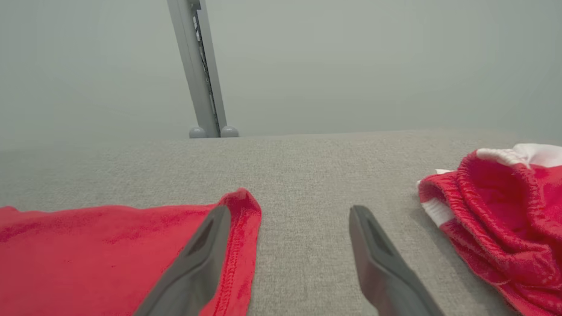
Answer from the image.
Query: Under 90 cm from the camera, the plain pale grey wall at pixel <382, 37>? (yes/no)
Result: yes
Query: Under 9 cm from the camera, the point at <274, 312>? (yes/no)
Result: no
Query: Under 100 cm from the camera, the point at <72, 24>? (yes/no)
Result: yes
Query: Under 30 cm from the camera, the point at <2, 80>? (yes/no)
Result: no
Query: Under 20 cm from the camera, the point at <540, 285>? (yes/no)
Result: yes
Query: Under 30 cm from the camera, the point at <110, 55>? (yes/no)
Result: no
